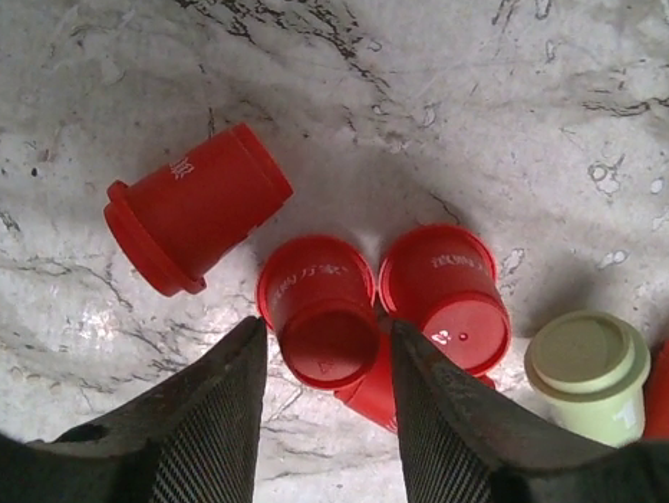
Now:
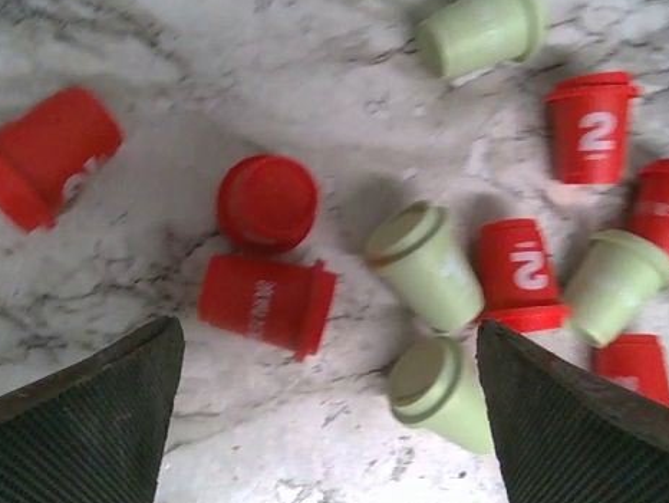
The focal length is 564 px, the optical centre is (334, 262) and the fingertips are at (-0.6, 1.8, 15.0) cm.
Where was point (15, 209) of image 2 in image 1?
[154, 275]
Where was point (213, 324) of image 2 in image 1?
[349, 402]
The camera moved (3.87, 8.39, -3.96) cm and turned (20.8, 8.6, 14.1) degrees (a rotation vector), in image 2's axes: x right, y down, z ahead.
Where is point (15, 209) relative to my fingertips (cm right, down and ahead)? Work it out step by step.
In image 1: (154, 275)
Lens distortion: small
With the camera's turn undone = (154, 275) rotated by (-20.8, -8.6, -14.1) degrees = (70, 563)
Disparity in y = 563 - 209 = 354 px
Pixels from centre = 563 - 262 = 301 px
Depth = (focal length * move down - pixels from centre * move ahead) / disparity = (564 * 8.39 - 301 * (-3.96)) / 354 = (4731.96 - (-1191.96)) / 354 = 5923.92 / 354 = 16.7 cm
Right of the camera = (x - centre x) * depth / focal length = (15 - 334) * 16.7 / 564 = -9.4 cm
Down from the camera = (y - centre y) * depth / focal length = (209 - 262) * 16.7 / 564 = -1.6 cm
Offset = (right, down, depth) - fingertips = (-9.4, -1.6, 16.7) - (-0.6, 1.8, 15.0) = (-8.8, -3.4, 1.7) cm
Between the fingers? no
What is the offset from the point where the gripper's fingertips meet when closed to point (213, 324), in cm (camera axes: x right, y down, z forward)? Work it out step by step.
In image 1: (349, 402)
Lens distortion: small
With the camera's turn undone = (349, 402) rotated by (-20.8, -8.6, -14.1) degrees = (327, 653)
Disparity in y = 653 - 324 = 329 px
Pixels from centre = 653 - 262 = 391 px
Depth = (focal length * move down - pixels from centre * move ahead) / disparity = (564 * 8.39 - 391 * (-3.96)) / 329 = (4731.96 - (-1548.36)) / 329 = 6280.32 / 329 = 19.1 cm
Right of the camera = (x - centre x) * depth / focal length = (213 - 334) * 19.1 / 564 = -4.1 cm
Down from the camera = (y - centre y) * depth / focal length = (324 - 262) * 19.1 / 564 = 2.1 cm
Offset = (right, down, depth) - fingertips = (-4.1, 2.1, 19.1) - (-0.6, 1.8, 15.0) = (-3.5, 0.3, 4.1) cm
Between the fingers? no
